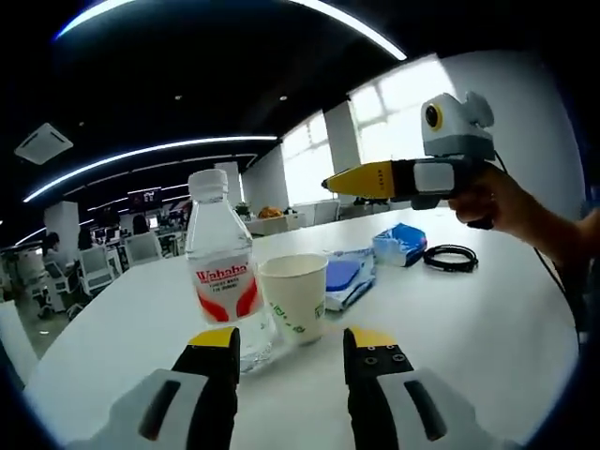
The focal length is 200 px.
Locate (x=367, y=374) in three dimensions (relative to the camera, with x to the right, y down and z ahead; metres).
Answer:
(0.030, 0.058, 0.065)

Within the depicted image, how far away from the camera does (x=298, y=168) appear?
471.7 cm

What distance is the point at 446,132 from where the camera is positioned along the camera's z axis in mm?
132

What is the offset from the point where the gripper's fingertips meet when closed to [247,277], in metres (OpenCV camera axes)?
(-0.034, -0.020, 0.018)

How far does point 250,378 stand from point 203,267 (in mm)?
116

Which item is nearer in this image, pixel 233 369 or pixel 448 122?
pixel 233 369

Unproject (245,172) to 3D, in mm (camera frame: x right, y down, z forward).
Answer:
(-1674, -2068, 5947)

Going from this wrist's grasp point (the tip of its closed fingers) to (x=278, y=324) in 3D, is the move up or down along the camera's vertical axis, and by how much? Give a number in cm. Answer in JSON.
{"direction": "down", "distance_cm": 4.2}

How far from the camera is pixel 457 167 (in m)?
0.108

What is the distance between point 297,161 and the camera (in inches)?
185.05

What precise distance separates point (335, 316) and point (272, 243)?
0.618 m

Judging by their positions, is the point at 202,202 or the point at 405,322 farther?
the point at 405,322

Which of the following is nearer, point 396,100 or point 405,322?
point 405,322

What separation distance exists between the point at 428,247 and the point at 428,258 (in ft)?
0.454

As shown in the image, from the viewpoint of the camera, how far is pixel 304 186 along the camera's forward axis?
4.695 metres

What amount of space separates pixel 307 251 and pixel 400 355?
21.06 inches

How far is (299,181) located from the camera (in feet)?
15.736

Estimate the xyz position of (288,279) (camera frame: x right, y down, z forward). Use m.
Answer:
(-0.008, 0.038, 0.173)

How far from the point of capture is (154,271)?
579mm

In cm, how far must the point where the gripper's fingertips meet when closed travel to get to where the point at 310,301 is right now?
6.1

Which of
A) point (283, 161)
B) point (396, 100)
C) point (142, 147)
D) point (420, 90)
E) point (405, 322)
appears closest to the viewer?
point (405, 322)

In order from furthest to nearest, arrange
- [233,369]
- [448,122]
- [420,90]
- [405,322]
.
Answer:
1. [420,90]
2. [405,322]
3. [448,122]
4. [233,369]

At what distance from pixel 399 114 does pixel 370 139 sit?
706 millimetres

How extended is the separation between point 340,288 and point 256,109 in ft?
13.611

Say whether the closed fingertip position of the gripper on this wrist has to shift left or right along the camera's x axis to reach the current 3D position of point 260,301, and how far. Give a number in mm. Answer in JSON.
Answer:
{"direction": "left", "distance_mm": 28}

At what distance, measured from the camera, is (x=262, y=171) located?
19.292ft

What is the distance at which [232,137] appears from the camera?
4074 mm
